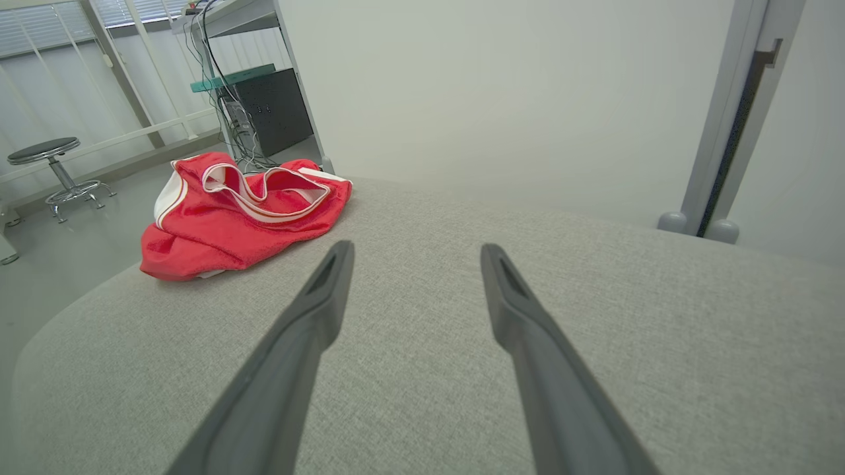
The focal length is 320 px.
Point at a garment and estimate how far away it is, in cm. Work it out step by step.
Location: (230, 211)
Edges: (154, 212), (331, 227)
Size in pixels = sqrt((331 - 154)**2 + (227 - 212)**2) = 178 px
Physical size ~ 19.8 cm
Depth = focal length * physical size / size in pixels = 320 * 19.8 / 178 = 35.6 cm
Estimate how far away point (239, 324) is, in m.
0.277
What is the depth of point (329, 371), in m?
0.222
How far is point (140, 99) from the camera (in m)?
2.186
